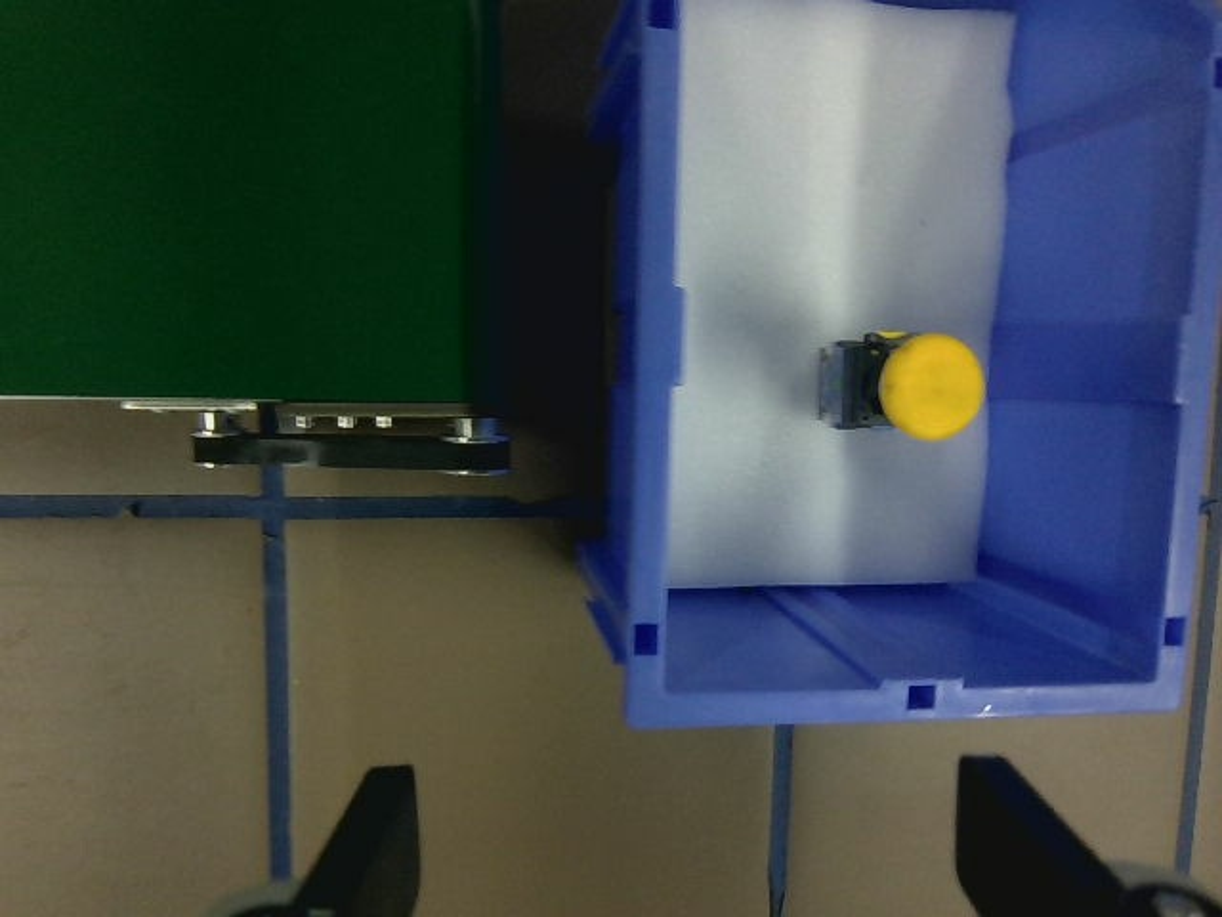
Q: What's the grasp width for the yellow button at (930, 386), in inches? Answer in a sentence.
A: A gripper closing on the yellow button at (930, 386) needs an opening of about 1.5 inches.
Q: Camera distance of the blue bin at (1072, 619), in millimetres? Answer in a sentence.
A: Looking through the camera, the blue bin at (1072, 619) is about 352 millimetres away.
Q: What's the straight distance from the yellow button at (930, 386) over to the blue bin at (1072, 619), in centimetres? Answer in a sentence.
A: The 3D distance between the yellow button at (930, 386) and the blue bin at (1072, 619) comes to 11.8 centimetres.
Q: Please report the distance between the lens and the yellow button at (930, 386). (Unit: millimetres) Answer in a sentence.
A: The camera sees the yellow button at (930, 386) at a depth of 316 millimetres.
